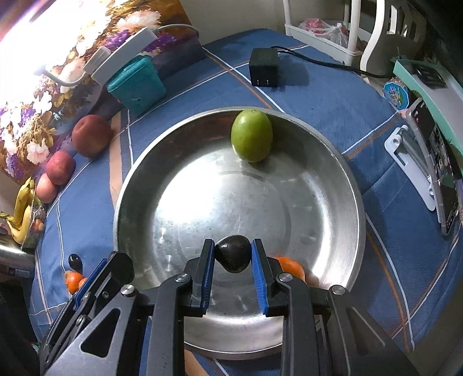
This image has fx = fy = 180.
**Question:** Would you say the orange or the green fruit is farther from the camera? Format: JSON
**Answer:** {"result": "green fruit"}

**Question:** distance the orange located at (291, 267) and the green fruit located at (252, 135)
Give it in metres. Format: JSON
**Answer:** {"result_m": 0.112}

**Question:** For a 0.02 metres opening, is the green fruit narrow enough? Format: JSON
**Answer:** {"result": false}

